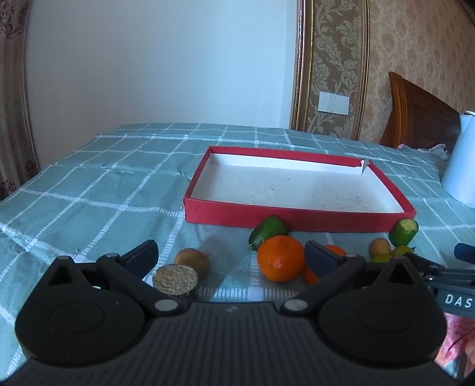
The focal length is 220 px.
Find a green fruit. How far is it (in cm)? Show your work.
Pixel: (272, 225)
Edge pixels: (248, 240), (283, 223)
Apparent size = √((283 - 248)² + (240 - 223)²) = 39 px
Actual size ≈ 4.0 cm
Depth = focal length · actual size / apparent size = 220 · 4.0 / 39 = 22.6 cm
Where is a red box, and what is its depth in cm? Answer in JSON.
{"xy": [234, 184], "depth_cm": 34.1}
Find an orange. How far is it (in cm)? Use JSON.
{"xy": [281, 262], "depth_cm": 17.3}
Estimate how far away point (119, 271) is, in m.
0.077
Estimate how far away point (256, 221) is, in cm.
24.2
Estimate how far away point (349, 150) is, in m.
0.565
